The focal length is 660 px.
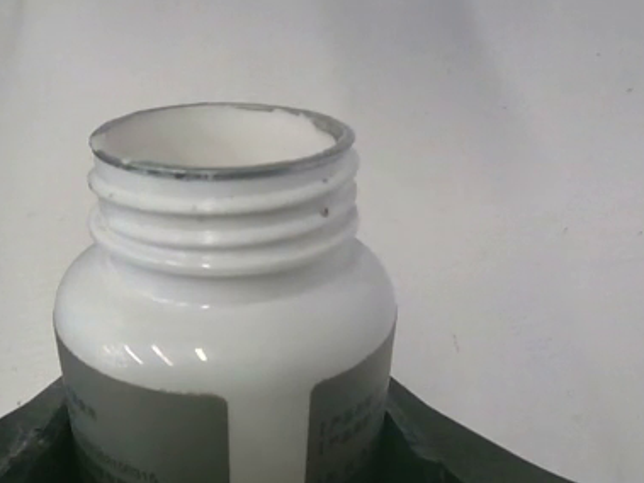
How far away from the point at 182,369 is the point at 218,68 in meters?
0.372

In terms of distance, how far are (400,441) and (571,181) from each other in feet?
1.007

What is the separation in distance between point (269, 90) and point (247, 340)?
35.1 cm

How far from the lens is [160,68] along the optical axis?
42.9 cm

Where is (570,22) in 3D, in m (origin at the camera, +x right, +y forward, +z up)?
(0.146, 0.424, 0.129)

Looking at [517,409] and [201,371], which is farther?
[517,409]

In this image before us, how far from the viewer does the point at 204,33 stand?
1.447ft

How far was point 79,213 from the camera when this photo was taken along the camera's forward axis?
0.380 meters

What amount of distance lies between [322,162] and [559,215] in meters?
0.307

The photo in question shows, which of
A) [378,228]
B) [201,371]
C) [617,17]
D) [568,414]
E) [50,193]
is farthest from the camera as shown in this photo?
[617,17]

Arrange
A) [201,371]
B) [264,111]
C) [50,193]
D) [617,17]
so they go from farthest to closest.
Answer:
[617,17]
[50,193]
[264,111]
[201,371]

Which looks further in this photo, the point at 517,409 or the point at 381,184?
the point at 381,184

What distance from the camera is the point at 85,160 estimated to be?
39.7 cm

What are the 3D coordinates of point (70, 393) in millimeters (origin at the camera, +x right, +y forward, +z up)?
(-37, 92, -22)

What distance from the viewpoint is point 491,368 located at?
324 millimetres

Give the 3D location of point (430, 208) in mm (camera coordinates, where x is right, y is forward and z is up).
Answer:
(57, 368, 17)

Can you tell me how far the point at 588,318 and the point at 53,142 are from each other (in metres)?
0.322

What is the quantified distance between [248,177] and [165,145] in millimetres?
25

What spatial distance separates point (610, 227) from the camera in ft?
1.170

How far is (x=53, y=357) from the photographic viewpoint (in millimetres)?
337

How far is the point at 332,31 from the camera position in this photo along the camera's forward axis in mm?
434

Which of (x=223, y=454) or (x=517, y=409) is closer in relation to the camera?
(x=223, y=454)

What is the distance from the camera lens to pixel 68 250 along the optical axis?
0.368 metres
